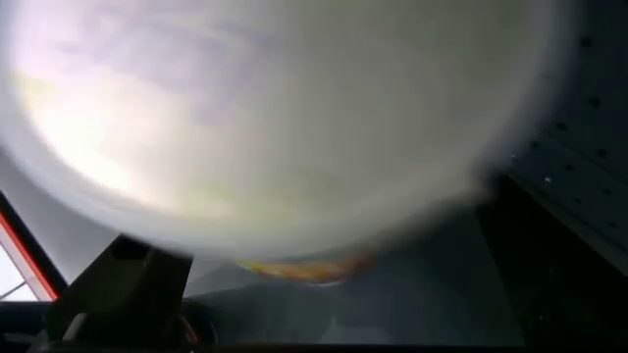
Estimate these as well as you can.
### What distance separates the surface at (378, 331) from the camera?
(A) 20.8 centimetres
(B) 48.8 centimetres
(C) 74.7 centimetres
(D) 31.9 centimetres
A

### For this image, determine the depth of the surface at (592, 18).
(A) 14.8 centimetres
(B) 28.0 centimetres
A

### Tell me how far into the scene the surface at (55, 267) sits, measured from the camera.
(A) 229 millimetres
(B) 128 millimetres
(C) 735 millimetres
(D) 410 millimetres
A

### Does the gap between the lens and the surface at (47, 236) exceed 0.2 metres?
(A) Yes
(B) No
A

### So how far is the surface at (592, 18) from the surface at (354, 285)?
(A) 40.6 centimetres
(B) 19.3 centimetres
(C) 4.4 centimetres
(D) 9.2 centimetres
B

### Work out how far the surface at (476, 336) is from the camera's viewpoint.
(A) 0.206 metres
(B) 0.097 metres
A

